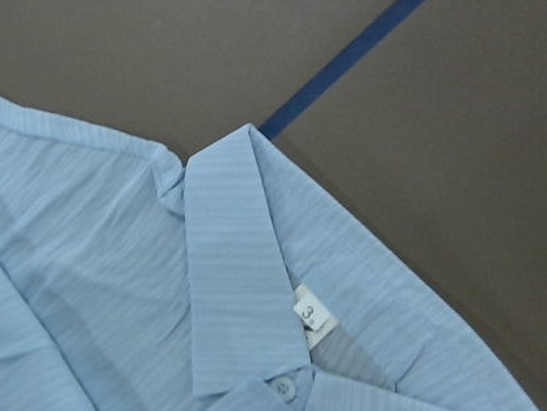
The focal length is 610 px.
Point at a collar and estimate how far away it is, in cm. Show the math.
Position in the image: (248, 335)
Edge pixels: (199, 152), (251, 376)
Size in the image = sqrt((251 - 199)^2 + (376 - 152)^2) = 230 px
Physical size ≈ 11.4 cm
Distance from the camera = focal length * physical size / size in the image = 610 * 11.4 / 230 = 30.2 cm
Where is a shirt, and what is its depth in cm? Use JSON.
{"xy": [53, 305], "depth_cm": 32.9}
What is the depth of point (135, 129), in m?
0.332
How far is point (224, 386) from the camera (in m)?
0.299
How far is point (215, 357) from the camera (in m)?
0.303
